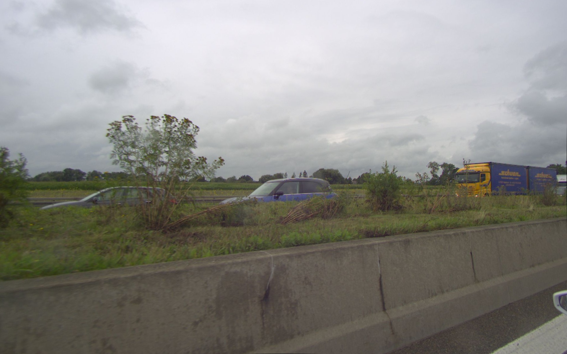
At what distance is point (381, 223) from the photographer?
3595 millimetres

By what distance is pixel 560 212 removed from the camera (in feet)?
18.5

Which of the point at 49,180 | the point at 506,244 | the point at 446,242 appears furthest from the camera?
the point at 49,180

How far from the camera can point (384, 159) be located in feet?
18.2

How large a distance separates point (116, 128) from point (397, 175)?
14.9ft

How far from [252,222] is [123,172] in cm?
167

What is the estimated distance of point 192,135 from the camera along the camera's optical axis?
12.1 feet

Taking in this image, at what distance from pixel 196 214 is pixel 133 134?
4.07 feet

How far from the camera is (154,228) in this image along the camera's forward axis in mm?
3334

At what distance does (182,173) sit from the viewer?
389cm

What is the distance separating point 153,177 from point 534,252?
5.52 metres

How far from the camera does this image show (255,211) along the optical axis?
4.13 m

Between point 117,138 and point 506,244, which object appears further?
point 506,244

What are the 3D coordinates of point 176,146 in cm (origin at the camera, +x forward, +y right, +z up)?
(371, -139, 40)

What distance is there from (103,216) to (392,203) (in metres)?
4.75

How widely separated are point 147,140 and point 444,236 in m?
3.80

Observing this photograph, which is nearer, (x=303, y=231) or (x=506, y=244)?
(x=303, y=231)

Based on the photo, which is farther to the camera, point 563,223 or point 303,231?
point 563,223

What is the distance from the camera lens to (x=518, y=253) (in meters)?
4.13

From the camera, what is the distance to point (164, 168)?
374 cm

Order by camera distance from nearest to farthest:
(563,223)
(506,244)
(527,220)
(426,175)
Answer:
(506,244) → (527,220) → (563,223) → (426,175)

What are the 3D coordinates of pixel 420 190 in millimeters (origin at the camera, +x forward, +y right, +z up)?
(6403, 2965, -237)

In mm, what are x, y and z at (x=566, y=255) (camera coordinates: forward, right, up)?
(4955, 4793, -1260)
